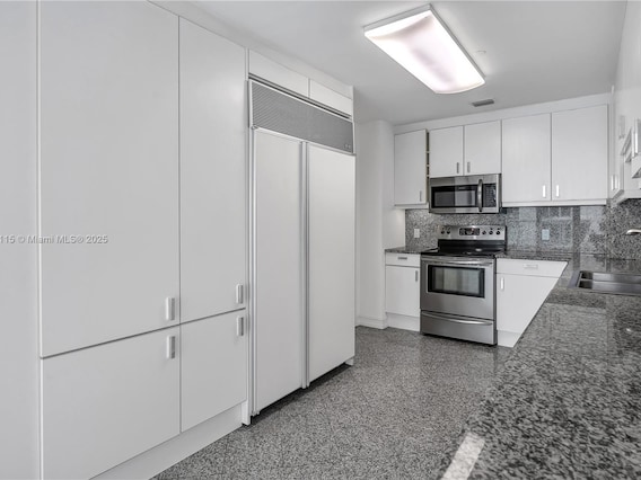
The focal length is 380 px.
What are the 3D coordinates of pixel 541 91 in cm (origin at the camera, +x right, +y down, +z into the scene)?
(197, -132, 335)

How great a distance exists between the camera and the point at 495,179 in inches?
154

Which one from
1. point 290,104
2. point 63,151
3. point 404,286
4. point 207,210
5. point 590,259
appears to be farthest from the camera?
point 404,286

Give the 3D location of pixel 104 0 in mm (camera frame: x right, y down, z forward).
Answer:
(-934, -1037, 1643)

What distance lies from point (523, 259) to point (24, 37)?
12.4 feet

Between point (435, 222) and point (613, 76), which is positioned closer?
point (613, 76)

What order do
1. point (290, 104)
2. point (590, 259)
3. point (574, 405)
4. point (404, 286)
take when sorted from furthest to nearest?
1. point (404, 286)
2. point (590, 259)
3. point (290, 104)
4. point (574, 405)

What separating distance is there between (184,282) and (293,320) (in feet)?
2.92

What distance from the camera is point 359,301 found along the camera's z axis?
447cm

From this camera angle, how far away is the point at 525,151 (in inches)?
149

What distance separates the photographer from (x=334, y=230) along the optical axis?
296 cm

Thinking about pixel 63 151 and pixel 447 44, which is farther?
pixel 447 44

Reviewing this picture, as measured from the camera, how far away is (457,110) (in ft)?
13.0

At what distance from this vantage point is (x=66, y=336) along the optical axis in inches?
60.3

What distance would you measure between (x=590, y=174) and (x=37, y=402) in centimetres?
428

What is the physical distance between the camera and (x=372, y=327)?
4440mm

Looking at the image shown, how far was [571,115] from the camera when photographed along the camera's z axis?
354 cm

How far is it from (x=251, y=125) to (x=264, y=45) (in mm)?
595

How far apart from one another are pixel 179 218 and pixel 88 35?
86 cm

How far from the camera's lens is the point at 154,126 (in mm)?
1831

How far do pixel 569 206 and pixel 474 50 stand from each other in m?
2.16

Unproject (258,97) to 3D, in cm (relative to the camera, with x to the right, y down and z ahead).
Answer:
(-38, -88, 232)

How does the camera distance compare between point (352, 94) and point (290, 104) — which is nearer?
point (290, 104)
